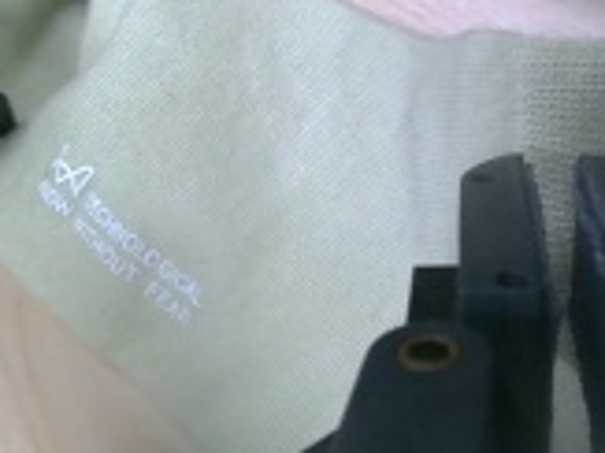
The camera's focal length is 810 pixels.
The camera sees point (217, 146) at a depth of 14.3 cm.
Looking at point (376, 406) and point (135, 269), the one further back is point (135, 269).
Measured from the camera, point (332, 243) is 12.0 cm away.
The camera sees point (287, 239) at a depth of 13.7 cm.
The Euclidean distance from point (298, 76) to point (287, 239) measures 3.1 cm.
